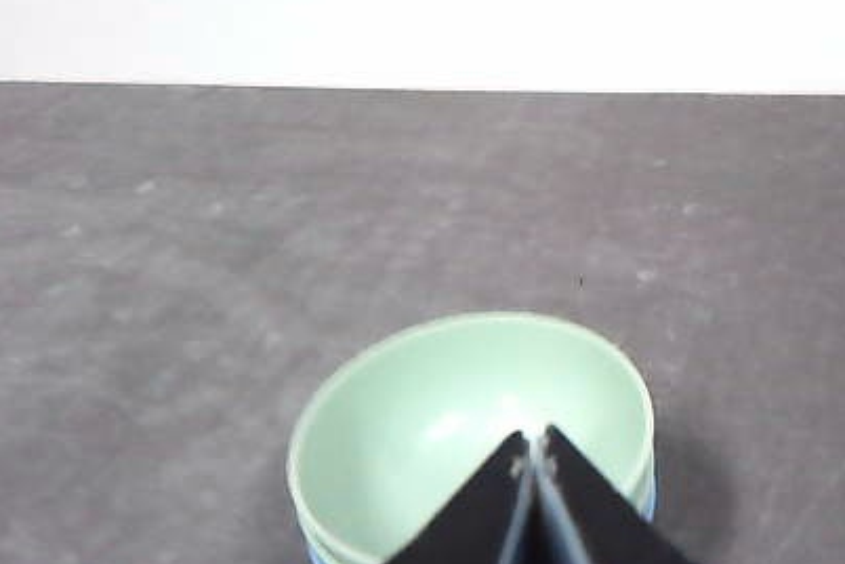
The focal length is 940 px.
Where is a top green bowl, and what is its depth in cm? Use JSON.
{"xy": [457, 415], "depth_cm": 41.8}
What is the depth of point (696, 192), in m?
0.658
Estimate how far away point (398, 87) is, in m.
0.866
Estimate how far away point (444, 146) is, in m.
0.757
